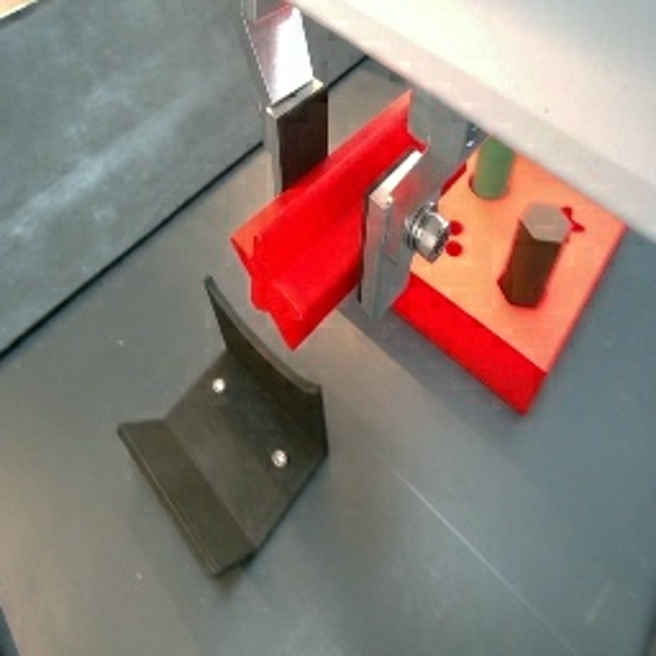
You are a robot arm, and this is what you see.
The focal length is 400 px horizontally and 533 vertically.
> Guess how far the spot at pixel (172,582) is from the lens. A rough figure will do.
28 cm
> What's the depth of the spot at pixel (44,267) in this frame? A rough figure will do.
40 cm
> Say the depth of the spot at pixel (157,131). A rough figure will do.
46 cm
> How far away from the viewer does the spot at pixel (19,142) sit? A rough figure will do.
40 cm
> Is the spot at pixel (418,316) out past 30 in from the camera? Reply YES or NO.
NO
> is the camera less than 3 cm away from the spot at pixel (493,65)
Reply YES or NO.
NO
